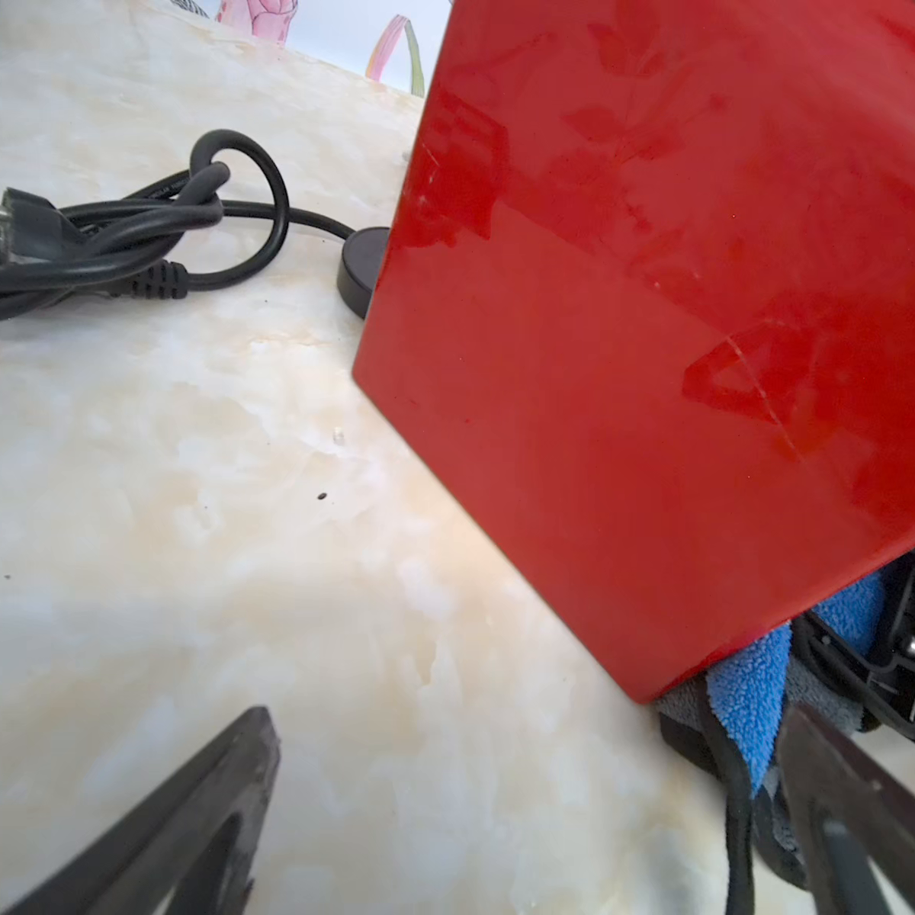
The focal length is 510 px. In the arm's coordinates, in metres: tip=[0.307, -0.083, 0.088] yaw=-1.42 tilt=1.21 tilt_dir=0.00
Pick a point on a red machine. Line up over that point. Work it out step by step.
Red machine: at (795, 268)
Going straight down, the gripper lands at: (429, 803)
Error right in the picture ≈ 0.037 m
Error up in the picture ≈ 0.076 m
Picture right, in the arm's axes = (cos(yaw), sin(yaw)) = (cos(-1.42), sin(-1.42)) = (0.150, -0.989)
Picture up, in the arm's axes = (-sin(yaw), cos(yaw)) = (0.989, 0.150)
Move = error right × picture right + error up × picture up = 0.037 × (0.150, -0.989) + 0.076 × (0.989, 0.150) = (0.081, -0.025) m
Target = tip + move = (0.307, -0.083) + (0.081, -0.025) = (0.388, -0.108) m
Distance to move = √(0.081² + (-0.025)²) = 0.085 m
Lined up already (within 0.02 m)? 0.085 ≥ 0.02, so no
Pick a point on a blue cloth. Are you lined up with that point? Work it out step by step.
Blue cloth: at (745, 678)
Going straight down, the gripper lands at: (429, 803)
Error right in the picture ≈ 0.084 m
Error up in the picture ≈ 0.029 m
Picture right, in the arm's axes = (cos(yaw), sin(yaw)) = (cos(-1.42), sin(-1.42)) = (0.150, -0.989)
Picture up, in the arm's axes = (-sin(yaw), cos(yaw)) = (0.989, 0.150)
Move = error right × picture right + error up × picture up = 0.084 × (0.150, -0.989) + 0.029 × (0.989, 0.150) = (0.041, -0.079) m
Target = tip + move = (0.307, -0.083) + (0.041, -0.079) = (0.348, -0.162) m
Distance to move = √(0.041² + (-0.079)²) = 0.089 m
Lined up (within 0.02 m)? 0.089 ≥ 0.02, so no
